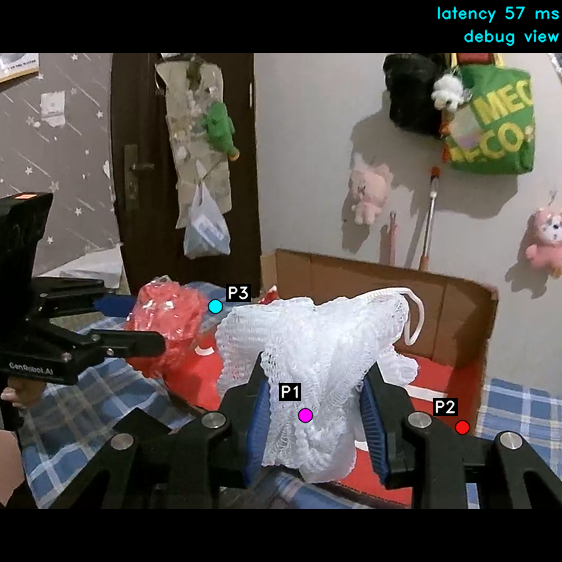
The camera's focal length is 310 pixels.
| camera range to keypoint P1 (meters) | 0.096 |
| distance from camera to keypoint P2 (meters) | 0.265 |
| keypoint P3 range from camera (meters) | 0.651 |
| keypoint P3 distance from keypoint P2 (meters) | 0.521 |
